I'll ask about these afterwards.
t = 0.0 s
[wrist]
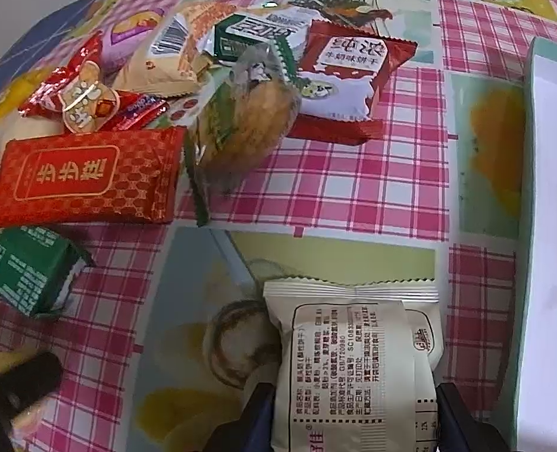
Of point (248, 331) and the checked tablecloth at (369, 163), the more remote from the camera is the checked tablecloth at (369, 163).
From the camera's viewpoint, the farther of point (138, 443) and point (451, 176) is point (451, 176).
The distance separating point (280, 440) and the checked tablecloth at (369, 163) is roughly 11.9 cm.
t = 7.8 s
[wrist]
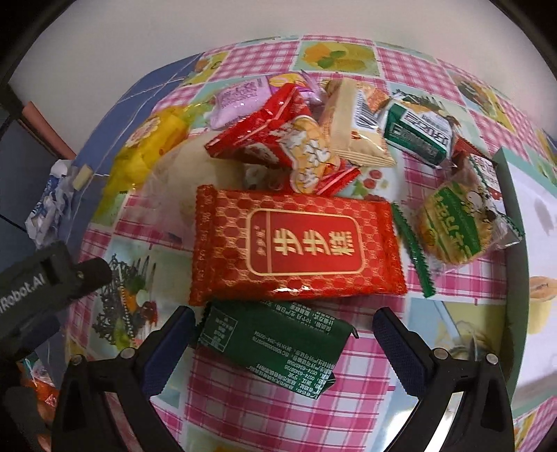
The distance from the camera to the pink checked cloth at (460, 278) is 10.8 cm.
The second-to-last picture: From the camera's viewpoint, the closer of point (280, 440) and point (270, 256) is point (280, 440).
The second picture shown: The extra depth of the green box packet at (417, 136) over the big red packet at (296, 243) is 2.1 cm.
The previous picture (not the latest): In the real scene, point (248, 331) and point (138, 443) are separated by 6.5 cm, point to point.
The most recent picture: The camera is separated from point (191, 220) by 11.0 cm.
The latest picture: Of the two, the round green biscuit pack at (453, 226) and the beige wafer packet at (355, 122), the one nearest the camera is the round green biscuit pack.
